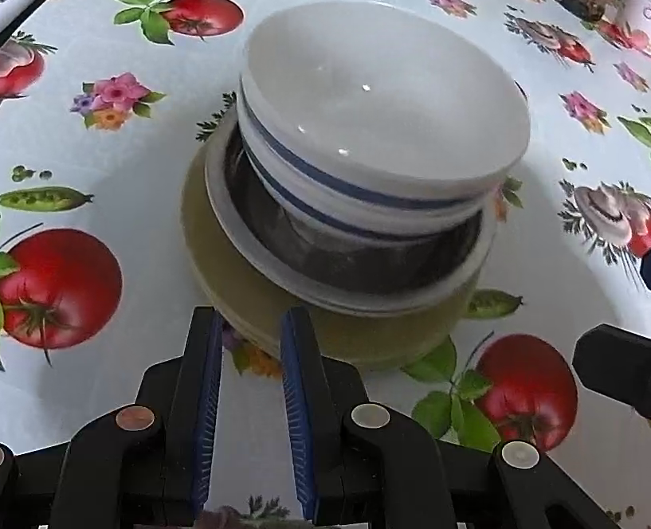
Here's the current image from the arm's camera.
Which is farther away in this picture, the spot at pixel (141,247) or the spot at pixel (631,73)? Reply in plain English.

It's the spot at pixel (631,73).

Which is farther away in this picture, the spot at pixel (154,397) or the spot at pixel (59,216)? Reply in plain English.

It's the spot at pixel (59,216).

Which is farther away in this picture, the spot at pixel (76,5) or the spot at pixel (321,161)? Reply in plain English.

It's the spot at pixel (76,5).

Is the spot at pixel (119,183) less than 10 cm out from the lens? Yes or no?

no

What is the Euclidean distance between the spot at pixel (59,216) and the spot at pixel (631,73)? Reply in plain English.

60.0 cm or so.

